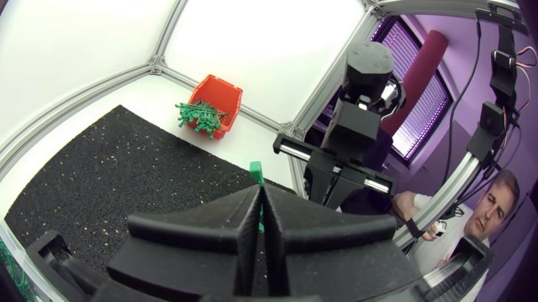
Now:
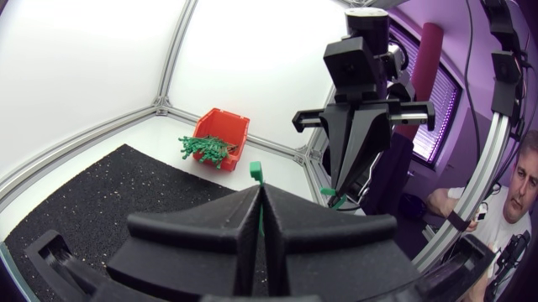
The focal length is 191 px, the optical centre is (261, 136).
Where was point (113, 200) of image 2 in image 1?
[110, 165]
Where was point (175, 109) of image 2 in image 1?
[169, 69]
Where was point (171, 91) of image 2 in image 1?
[168, 52]
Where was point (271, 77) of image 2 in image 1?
[270, 52]
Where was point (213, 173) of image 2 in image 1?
[204, 140]
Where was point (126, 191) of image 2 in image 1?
[122, 156]
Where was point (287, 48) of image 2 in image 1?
[291, 27]
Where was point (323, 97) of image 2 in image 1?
[314, 84]
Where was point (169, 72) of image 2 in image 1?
[168, 32]
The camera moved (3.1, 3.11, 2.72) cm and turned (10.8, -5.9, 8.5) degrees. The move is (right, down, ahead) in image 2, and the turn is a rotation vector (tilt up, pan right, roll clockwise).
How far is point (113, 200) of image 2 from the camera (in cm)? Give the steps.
In image 1: (110, 165)
Lens distortion: too large to triangulate
Depth by eye: about 27.0 cm
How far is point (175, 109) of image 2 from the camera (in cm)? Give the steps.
In image 1: (169, 69)
Lens distortion: too large to triangulate
Depth by eye: about 78.6 cm
